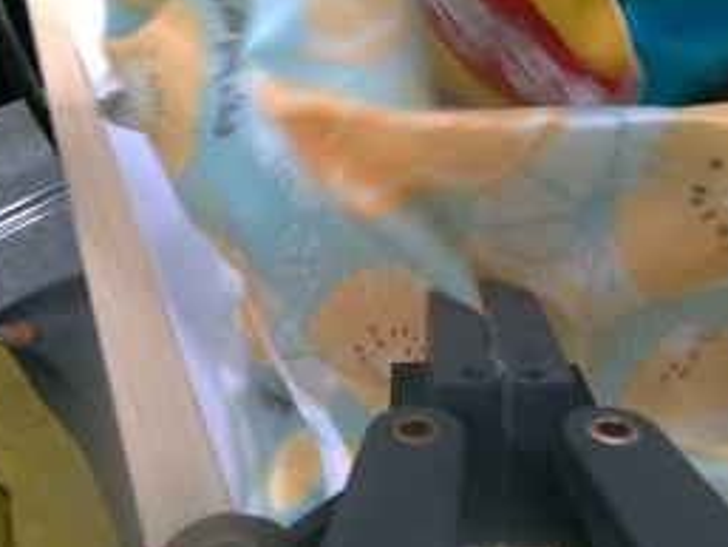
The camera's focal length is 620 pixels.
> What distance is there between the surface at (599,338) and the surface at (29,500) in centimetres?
27.8 cm
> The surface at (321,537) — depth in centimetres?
6.3 cm
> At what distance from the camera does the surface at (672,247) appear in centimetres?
12.5 cm
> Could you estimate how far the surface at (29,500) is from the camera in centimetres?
29.7 cm
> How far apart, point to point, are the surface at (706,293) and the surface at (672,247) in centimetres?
1.6 cm
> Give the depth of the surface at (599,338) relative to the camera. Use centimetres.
13.5 cm
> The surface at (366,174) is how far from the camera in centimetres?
12.7 cm
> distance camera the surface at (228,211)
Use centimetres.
13.0 cm
